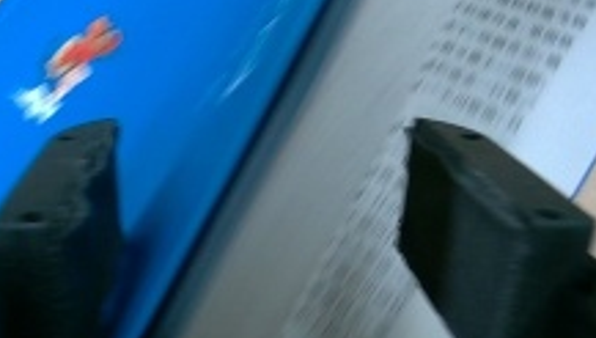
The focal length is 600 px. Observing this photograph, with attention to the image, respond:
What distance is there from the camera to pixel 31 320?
80 mm

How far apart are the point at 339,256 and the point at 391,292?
0.053 ft

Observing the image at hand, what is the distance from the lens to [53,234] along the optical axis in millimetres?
77

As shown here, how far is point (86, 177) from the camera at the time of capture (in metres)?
0.091

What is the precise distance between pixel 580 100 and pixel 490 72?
0.078 feet

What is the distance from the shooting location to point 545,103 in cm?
16.8

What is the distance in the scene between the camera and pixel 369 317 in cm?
15.3

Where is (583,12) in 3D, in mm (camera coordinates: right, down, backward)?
(79, -44, -178)

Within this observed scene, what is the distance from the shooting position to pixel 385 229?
0.161 metres

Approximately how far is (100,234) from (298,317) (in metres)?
0.074

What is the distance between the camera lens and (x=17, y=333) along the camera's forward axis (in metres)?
0.080

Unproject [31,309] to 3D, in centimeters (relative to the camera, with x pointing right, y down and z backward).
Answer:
(-3.7, 2.0, -7.9)

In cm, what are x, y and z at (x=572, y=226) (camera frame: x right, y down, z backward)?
(3.1, 0.7, -7.3)

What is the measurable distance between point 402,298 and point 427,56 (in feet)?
0.234

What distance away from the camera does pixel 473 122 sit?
6.67 inches

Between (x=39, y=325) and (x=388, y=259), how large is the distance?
9.8cm

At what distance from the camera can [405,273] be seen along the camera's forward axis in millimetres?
156
